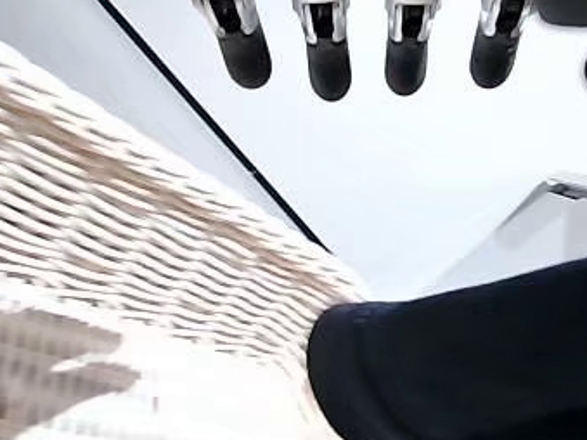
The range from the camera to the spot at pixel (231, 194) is two hundred thirty-nine millimetres.
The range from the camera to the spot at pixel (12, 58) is one hundred seventy-nine millimetres.
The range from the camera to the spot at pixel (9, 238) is two hundred seven millimetres.
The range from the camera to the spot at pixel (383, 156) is one thousand four hundred thirty-one millimetres.
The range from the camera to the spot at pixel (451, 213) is one thousand four hundred sixty millimetres.
